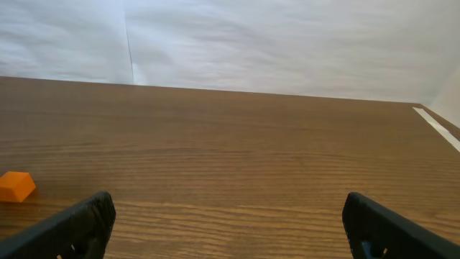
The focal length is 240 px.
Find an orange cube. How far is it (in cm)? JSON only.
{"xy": [16, 182], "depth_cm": 28.8}
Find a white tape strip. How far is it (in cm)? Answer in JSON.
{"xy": [441, 129], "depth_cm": 55.4}
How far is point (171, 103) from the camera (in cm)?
55.0
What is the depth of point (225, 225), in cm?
29.2
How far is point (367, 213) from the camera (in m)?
0.081
